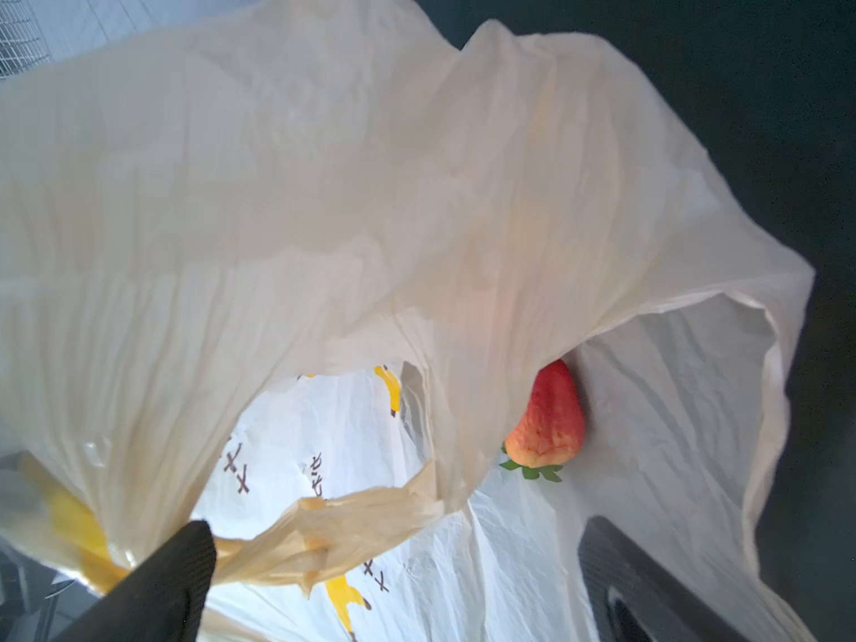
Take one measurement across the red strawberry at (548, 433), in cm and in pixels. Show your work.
Real size ~ 5.7 cm
Edges: (532, 467), (574, 380)
Size in pixels = sqrt((574 - 532)**2 + (467 - 380)**2) = 97 px
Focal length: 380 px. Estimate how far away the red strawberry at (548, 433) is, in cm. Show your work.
Distance = focal length * real size / size in pixels = 380 * 5.7 / 97 = 22.3 cm
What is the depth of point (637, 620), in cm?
7.9
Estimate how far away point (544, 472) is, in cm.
27.4
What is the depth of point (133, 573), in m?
0.076
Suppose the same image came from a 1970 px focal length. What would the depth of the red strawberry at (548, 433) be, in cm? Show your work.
Distance = focal length * real size / size in pixels = 1970 * 5.7 / 97 = 115.8 cm
